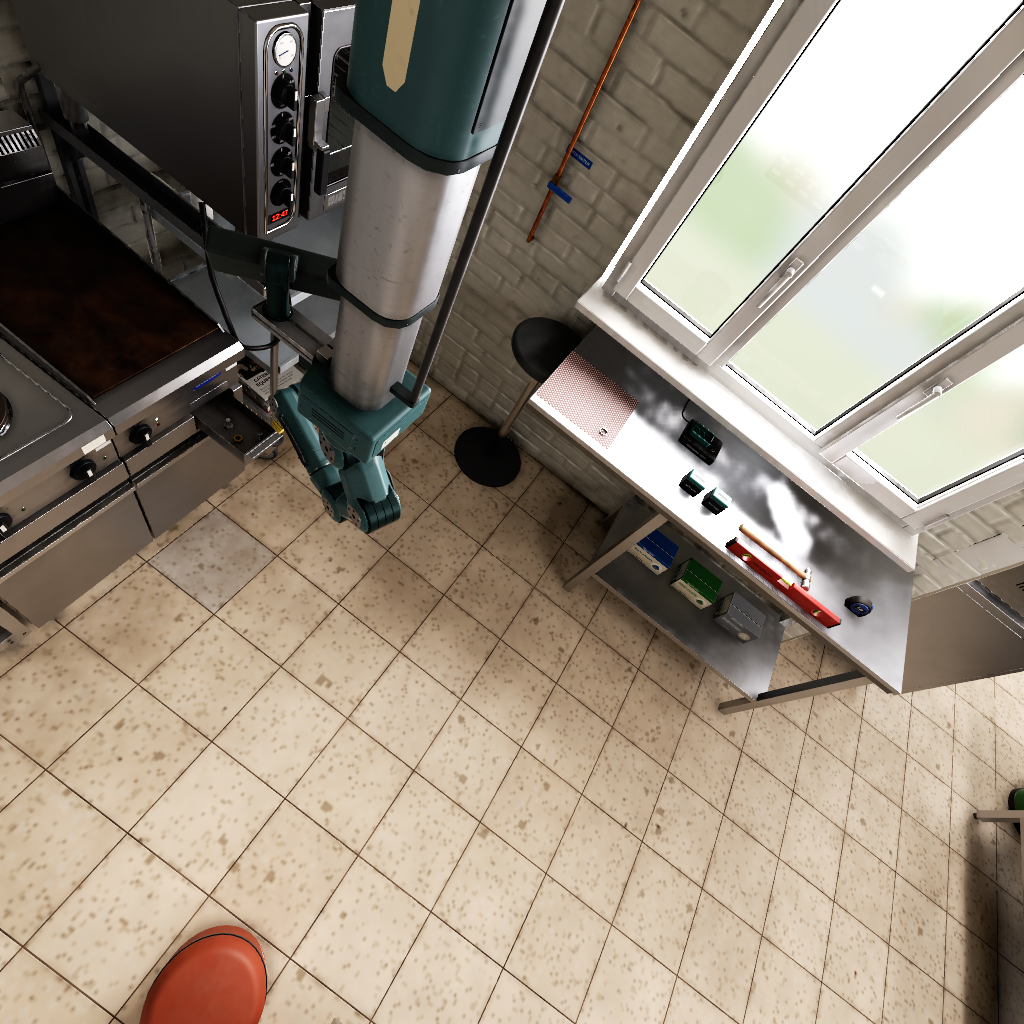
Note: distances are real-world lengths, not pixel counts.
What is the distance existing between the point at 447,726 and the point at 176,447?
4.399 ft

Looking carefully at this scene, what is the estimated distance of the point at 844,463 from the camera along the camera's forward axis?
6.257 feet

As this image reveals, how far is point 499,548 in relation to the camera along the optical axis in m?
2.526

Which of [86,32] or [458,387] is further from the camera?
[458,387]

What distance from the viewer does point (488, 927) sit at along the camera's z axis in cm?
184.2

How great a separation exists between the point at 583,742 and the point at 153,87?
2395 mm

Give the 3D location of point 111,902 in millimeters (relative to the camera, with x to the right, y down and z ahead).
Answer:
(-1125, 1097, 1538)

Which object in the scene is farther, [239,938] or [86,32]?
[239,938]

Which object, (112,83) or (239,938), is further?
(239,938)

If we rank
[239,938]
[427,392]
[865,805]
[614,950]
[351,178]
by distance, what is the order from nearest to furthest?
[351,178] < [427,392] < [239,938] < [614,950] < [865,805]

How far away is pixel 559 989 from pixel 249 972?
102.7 centimetres

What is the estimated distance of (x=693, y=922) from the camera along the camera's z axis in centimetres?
209.4

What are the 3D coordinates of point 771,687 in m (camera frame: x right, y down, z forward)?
(1.301, 0.880, 2.745)

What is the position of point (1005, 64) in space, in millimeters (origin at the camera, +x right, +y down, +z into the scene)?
(1037, -941, 1151)

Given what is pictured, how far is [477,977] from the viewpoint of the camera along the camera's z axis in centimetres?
176.9

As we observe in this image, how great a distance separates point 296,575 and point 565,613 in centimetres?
116.5

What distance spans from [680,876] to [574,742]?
644 millimetres

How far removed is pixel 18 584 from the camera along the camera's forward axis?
4.723 ft

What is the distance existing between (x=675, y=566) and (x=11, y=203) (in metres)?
2.564

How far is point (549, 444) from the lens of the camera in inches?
107.87

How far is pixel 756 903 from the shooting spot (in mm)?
2218

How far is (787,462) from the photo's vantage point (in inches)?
75.06

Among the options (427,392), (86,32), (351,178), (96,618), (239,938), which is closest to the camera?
(351,178)
